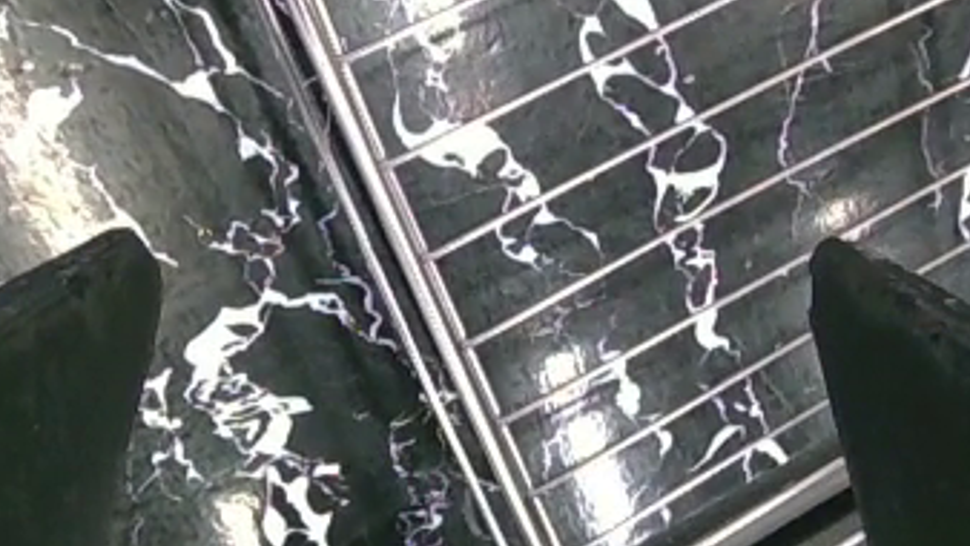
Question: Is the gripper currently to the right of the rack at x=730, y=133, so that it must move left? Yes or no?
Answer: No.

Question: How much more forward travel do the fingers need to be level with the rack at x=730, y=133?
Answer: 5.2 inches.

